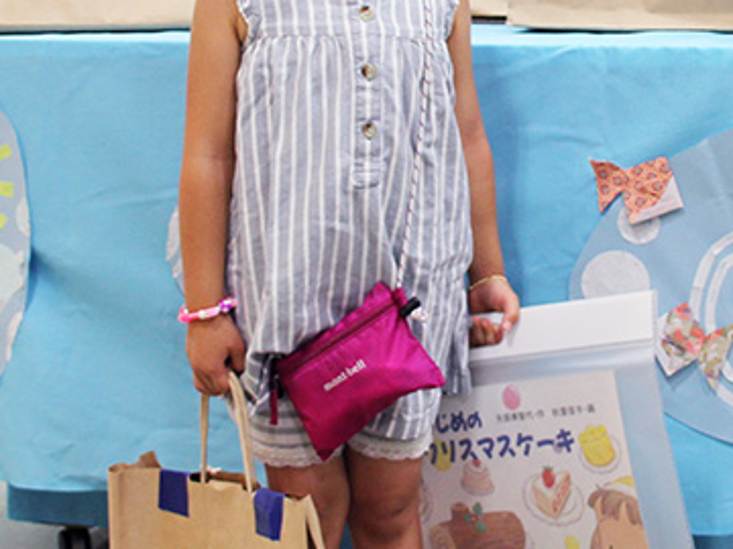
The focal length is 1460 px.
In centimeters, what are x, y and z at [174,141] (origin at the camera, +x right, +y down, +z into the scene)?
(-21, -15, 165)

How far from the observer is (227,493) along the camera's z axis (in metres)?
1.38

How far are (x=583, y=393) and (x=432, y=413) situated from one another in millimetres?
150

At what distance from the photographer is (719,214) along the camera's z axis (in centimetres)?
145

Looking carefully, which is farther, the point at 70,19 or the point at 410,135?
the point at 70,19

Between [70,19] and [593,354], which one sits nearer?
[593,354]

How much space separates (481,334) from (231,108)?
13.2 inches

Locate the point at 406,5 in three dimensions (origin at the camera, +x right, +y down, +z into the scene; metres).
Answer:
(0.04, -0.26, 1.39)

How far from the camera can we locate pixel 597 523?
1.48 meters

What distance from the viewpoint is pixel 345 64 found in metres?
1.36

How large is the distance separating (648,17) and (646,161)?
17 cm

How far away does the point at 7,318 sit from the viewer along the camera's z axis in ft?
5.85

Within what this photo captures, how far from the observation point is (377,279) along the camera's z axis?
4.57 ft

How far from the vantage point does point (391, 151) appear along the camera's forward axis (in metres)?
1.37

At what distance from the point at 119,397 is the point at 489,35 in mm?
595

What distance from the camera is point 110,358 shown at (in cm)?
174

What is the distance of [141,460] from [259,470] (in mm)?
132

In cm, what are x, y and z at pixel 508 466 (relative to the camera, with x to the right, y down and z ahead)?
(15, 20, 151)

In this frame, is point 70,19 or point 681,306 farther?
point 70,19

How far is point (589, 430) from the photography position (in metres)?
1.45
